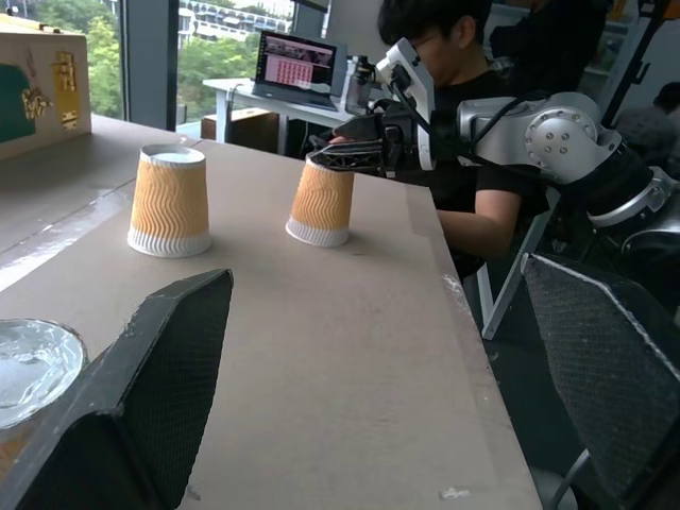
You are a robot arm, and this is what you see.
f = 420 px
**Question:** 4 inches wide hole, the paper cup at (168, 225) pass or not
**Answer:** Yes.

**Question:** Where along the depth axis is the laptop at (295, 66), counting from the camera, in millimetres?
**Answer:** 1490 millimetres.

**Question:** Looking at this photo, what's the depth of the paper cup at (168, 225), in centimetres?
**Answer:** 35.6 centimetres.

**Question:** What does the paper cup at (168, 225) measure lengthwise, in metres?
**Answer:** 0.100 metres.

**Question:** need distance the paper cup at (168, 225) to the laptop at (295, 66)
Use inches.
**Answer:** 51.5 inches.

